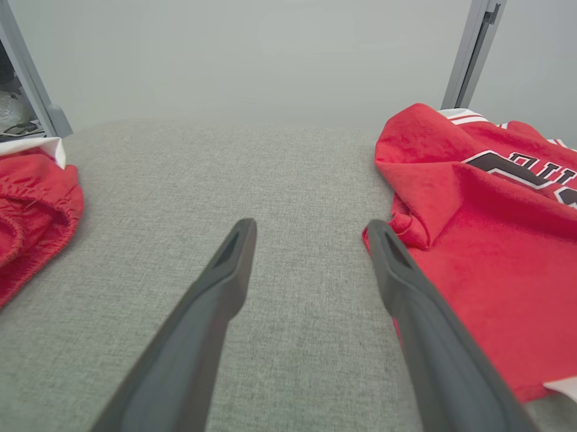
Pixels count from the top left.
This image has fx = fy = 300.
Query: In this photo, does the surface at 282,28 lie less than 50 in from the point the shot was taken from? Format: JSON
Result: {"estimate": true}
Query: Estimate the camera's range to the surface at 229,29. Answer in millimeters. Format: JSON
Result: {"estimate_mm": 604}
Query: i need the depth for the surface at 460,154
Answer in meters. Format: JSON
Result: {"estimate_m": 0.236}
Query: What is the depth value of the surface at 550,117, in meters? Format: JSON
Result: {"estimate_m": 0.585}
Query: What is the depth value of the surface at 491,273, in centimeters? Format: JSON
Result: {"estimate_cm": 17.6}
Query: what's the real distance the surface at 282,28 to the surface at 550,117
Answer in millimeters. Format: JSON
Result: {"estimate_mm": 624}
